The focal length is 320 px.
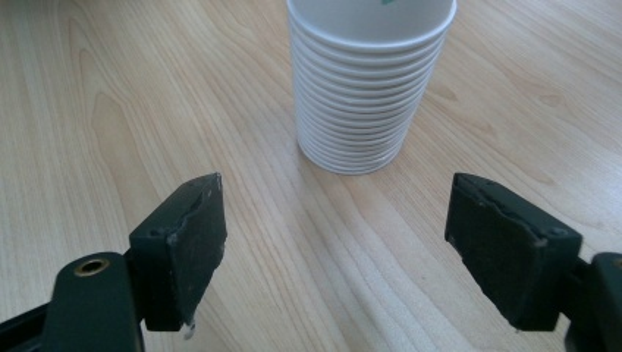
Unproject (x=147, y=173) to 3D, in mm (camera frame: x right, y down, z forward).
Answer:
(-105, -1, 205)

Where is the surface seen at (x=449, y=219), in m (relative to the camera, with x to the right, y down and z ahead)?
(0.042, 0.013, 0.096)

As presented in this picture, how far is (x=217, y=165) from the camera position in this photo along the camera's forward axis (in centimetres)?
20.7

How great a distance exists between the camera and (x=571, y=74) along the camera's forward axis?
0.245 metres

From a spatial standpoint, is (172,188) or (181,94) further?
(181,94)

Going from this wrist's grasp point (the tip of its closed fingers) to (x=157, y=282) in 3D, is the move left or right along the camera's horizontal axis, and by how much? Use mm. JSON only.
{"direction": "left", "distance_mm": 41}

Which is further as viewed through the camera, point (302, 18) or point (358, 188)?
point (358, 188)

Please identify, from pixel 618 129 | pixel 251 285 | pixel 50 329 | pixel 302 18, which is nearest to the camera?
pixel 50 329

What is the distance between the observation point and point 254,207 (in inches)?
7.55

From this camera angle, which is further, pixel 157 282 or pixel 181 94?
pixel 181 94

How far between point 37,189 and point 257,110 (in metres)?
0.149

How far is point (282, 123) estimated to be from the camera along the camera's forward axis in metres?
0.223

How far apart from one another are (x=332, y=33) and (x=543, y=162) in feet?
0.565

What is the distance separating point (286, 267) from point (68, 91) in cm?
21.8

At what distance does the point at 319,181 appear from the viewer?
20.0 cm

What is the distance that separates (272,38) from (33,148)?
0.631ft

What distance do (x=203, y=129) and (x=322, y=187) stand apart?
94 mm

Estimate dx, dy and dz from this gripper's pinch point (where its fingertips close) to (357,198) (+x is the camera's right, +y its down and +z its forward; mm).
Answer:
(20, 7, 81)

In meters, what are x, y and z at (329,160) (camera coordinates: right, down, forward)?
(0.011, -0.009, 0.193)

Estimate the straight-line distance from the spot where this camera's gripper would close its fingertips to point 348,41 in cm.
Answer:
5.8

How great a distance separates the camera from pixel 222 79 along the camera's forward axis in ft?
0.806

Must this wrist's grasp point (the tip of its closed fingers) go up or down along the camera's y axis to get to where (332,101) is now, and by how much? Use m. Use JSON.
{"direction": "up", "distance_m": 0.041}

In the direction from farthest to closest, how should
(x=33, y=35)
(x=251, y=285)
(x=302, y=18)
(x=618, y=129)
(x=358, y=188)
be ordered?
1. (x=33, y=35)
2. (x=618, y=129)
3. (x=358, y=188)
4. (x=251, y=285)
5. (x=302, y=18)

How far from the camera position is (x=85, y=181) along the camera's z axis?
0.203 m

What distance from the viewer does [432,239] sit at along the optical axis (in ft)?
0.591

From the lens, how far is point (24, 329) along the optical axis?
0.190 feet

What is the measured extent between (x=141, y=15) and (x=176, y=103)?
0.397 ft
